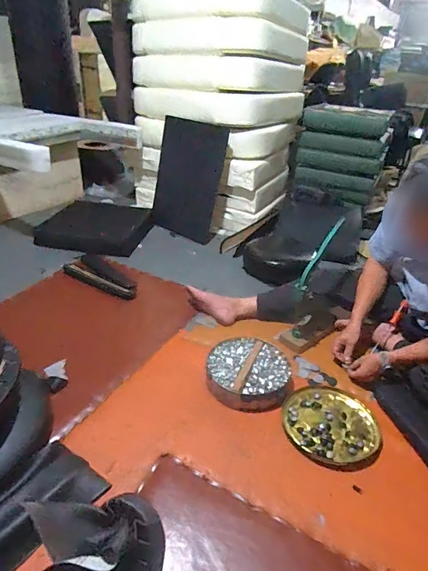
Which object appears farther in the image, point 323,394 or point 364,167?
point 364,167

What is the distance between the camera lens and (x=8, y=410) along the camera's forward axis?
0.899 meters

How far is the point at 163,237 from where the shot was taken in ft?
6.356

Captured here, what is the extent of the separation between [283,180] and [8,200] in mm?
1528

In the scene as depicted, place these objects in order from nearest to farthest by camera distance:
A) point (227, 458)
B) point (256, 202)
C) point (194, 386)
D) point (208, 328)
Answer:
point (227, 458) < point (194, 386) < point (208, 328) < point (256, 202)

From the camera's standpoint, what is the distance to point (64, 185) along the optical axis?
7.527 feet

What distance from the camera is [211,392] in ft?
3.597

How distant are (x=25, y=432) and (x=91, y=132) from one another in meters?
1.671

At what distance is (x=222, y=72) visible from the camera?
5.821 feet

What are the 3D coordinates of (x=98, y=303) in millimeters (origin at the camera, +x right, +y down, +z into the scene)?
(-445, 70, 1504)

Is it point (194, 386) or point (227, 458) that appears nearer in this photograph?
point (227, 458)

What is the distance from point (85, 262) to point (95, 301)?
1.026ft

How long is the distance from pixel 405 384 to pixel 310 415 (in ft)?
0.908

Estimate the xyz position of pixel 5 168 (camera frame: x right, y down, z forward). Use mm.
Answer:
(-1090, -614, 2052)

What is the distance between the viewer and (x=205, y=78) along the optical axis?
5.905 ft

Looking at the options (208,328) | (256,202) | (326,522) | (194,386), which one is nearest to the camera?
(326,522)

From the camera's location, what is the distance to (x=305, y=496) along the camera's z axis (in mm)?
935

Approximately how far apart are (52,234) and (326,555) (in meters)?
1.656

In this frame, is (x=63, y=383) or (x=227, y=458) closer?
(x=227, y=458)

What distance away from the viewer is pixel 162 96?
1888 mm

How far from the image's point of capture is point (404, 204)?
1191 millimetres

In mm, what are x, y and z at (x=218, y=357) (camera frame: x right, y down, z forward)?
(14, 224, 1212)

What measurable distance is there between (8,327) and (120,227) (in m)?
0.793
